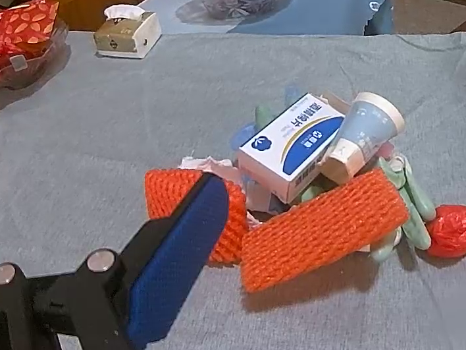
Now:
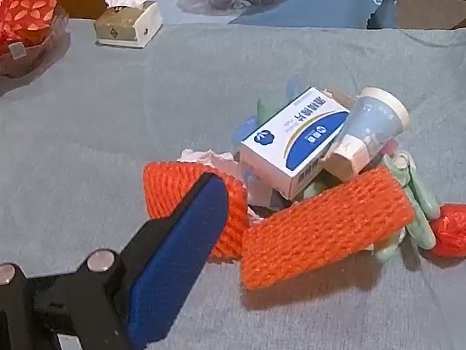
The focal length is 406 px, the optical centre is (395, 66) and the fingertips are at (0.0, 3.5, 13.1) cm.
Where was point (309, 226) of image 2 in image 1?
[307, 229]
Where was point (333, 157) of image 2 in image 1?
[329, 161]
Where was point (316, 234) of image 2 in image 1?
[313, 236]
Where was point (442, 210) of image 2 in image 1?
[438, 211]
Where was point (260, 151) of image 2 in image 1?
[258, 156]
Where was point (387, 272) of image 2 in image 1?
[385, 273]
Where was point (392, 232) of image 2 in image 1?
[387, 232]
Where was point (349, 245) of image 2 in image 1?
[345, 246]
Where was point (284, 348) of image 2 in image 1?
[285, 349]
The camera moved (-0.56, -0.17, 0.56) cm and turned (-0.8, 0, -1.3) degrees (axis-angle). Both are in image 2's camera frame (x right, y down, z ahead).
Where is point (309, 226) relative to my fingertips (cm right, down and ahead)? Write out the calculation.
Same point in image 1: (307, 229)
Lens distortion: too large to triangulate
Depth by eye ≈ 27.0 cm
Right of the camera ≈ -6.2 cm
Down from the camera ≈ 11.5 cm
From the fingertips = (right, down, depth) - fingertips = (-6.2, 11.5, 27.0) - (0.0, 3.5, 13.1) = (-6.2, 8.0, 13.9) cm
Between the fingers? no
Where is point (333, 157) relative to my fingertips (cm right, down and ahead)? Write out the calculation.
Same point in image 1: (329, 161)
Lens distortion: small
With the camera's turn undone = (329, 161) rotated by (0.8, 0, 1.3) degrees = (327, 154)
Shift in x = 327 - 333 = -6 px, too small to triangulate
Depth by eye ≈ 30.1 cm
Right of the camera ≈ -4.8 cm
Down from the camera ≈ 6.9 cm
From the fingertips = (right, down, depth) - fingertips = (-4.8, 6.9, 30.1) - (0.0, 3.5, 13.1) = (-4.8, 3.4, 17.0) cm
Between the fingers? no
